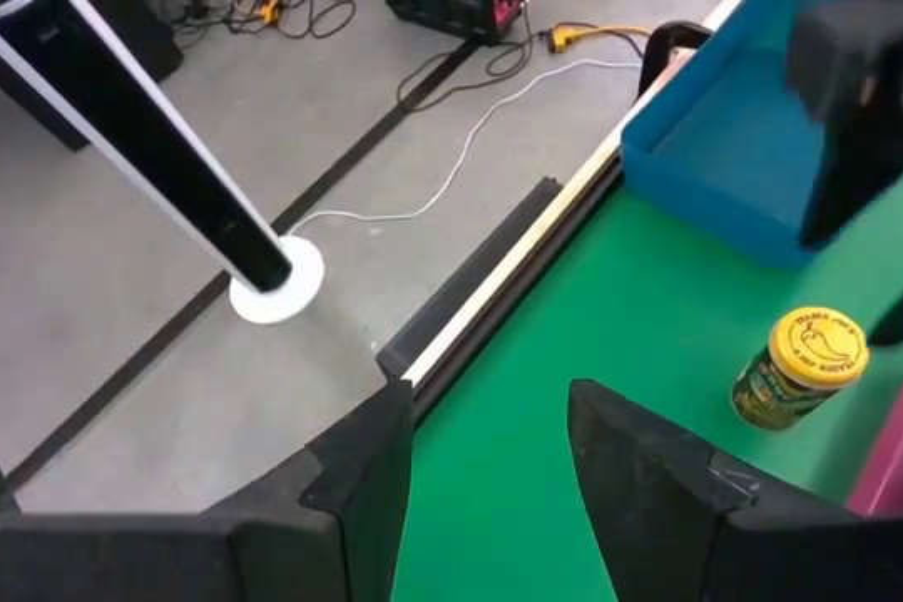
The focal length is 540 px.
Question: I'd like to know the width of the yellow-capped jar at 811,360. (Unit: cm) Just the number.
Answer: 5.2

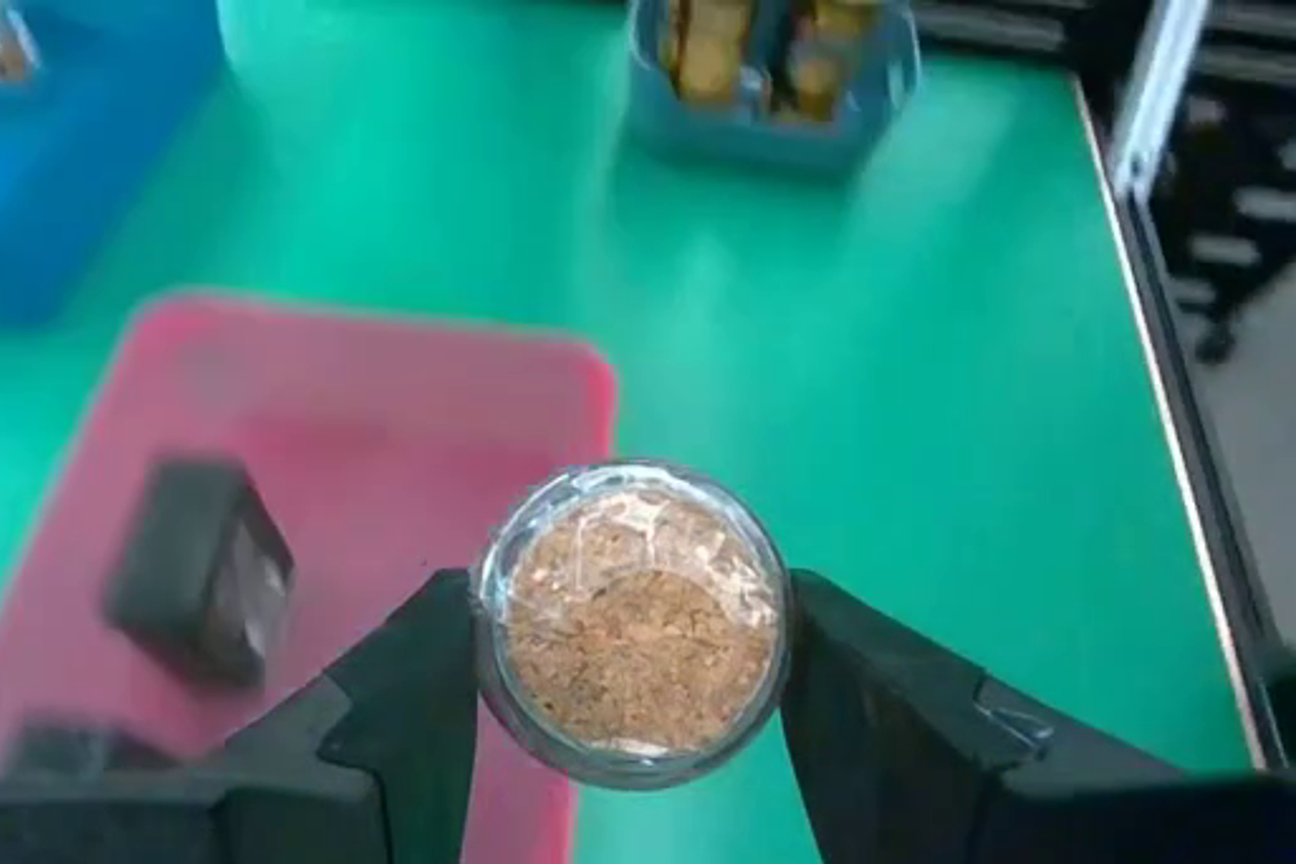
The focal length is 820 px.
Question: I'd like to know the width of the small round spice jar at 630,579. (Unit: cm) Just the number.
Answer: 3.5

